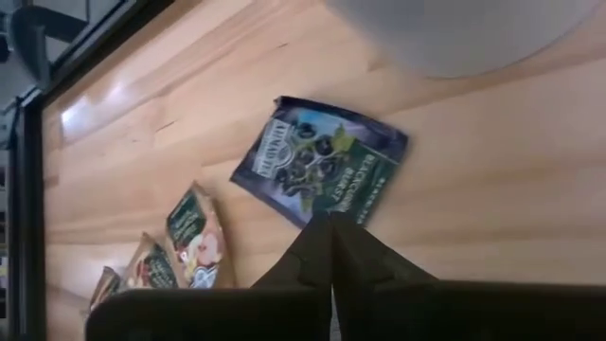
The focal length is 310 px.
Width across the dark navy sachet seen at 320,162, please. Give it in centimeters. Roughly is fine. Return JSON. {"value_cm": 6}
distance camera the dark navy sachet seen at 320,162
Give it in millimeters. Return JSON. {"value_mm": 148}
